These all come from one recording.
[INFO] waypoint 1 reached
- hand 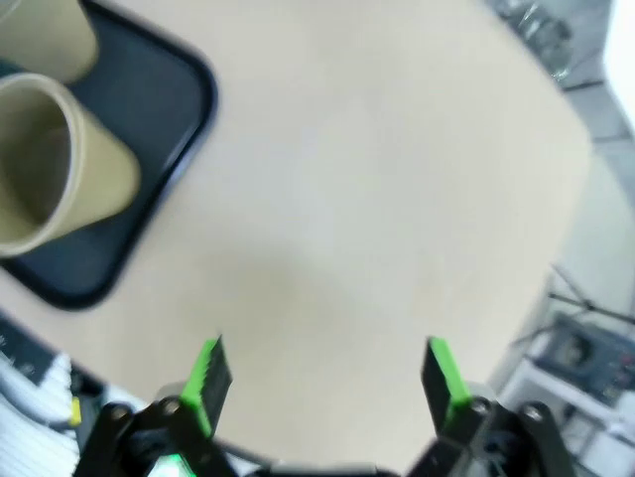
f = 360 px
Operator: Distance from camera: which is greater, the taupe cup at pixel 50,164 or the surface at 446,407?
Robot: taupe cup at pixel 50,164
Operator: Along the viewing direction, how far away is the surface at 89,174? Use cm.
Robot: 14.8
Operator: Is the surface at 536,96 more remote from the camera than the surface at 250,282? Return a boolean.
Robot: True
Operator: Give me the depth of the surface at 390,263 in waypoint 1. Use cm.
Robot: 34.7
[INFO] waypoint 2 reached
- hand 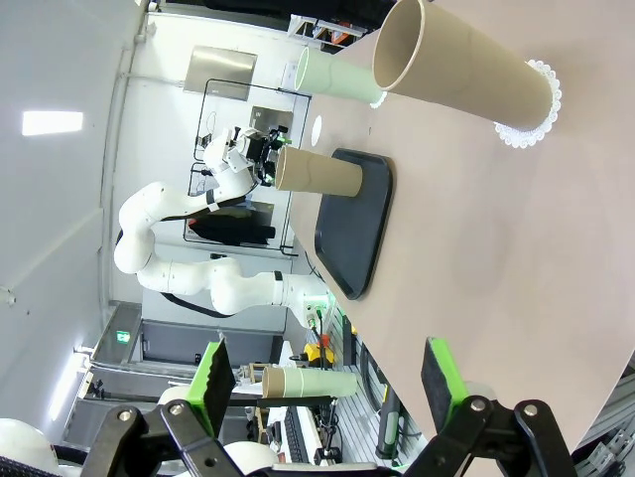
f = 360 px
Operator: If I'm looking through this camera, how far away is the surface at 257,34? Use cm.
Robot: 377.6
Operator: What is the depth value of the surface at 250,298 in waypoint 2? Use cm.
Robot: 112.7
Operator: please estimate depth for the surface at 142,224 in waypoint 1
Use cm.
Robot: 27.8
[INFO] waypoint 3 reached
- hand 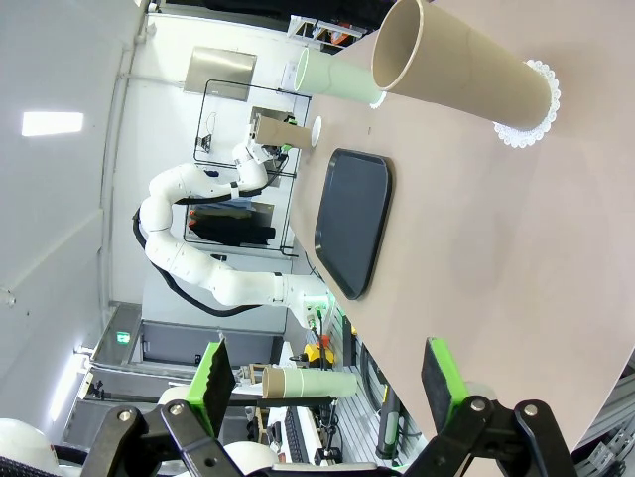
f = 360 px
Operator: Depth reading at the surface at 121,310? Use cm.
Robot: 450.0
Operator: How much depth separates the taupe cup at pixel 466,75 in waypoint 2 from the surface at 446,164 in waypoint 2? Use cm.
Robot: 19.6
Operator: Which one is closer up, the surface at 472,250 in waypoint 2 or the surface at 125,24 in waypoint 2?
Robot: surface at 472,250 in waypoint 2
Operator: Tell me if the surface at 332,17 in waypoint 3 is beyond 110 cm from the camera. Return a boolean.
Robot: True
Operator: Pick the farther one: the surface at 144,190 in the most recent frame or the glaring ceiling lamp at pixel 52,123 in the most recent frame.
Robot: surface at 144,190 in the most recent frame
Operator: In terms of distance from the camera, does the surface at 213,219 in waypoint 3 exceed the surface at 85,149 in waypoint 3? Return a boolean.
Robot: True
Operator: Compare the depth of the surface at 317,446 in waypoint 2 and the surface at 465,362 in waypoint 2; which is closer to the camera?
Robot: surface at 465,362 in waypoint 2
